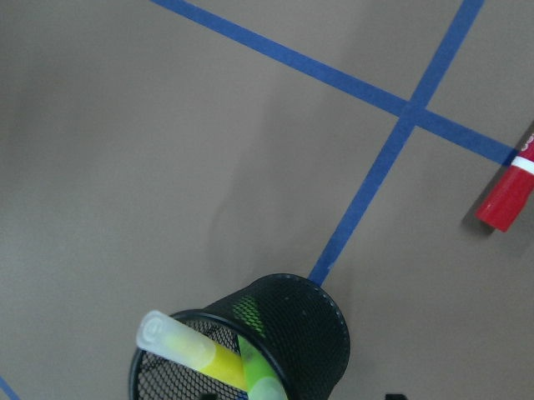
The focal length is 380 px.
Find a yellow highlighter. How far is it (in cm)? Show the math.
Location: (163, 337)
Edge pixels: (189, 366), (202, 335)
Size in pixels = √((202 − 189)² + (366 − 335)²) = 34 px
True size ≈ 1.4 cm
Distance from the camera = focal length × true size ÷ size in pixels = 380 × 1.4 ÷ 34 = 15.6 cm
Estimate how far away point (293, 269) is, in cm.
25.1
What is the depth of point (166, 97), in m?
0.288
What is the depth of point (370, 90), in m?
0.227
